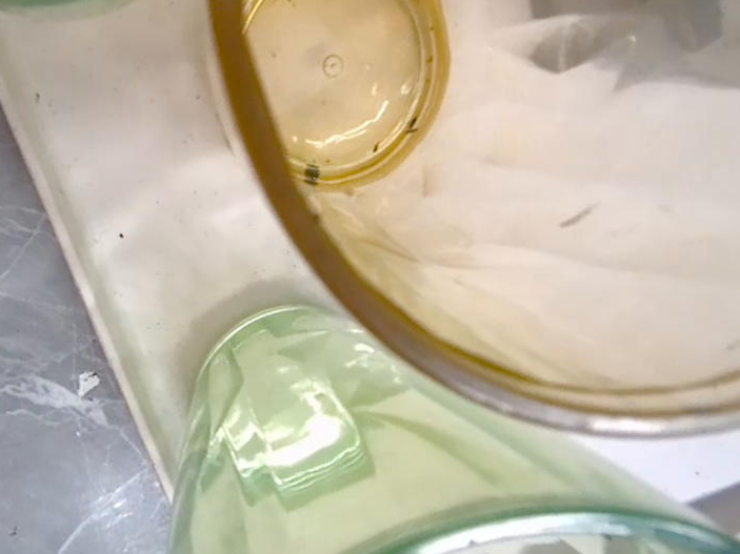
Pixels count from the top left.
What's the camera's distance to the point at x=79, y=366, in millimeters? 195
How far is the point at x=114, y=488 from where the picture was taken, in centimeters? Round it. 20
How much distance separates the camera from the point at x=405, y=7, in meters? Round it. 0.20
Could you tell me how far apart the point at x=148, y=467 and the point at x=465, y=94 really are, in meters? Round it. 0.14
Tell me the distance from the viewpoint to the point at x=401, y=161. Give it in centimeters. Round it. 21
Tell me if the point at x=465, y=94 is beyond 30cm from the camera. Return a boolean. False
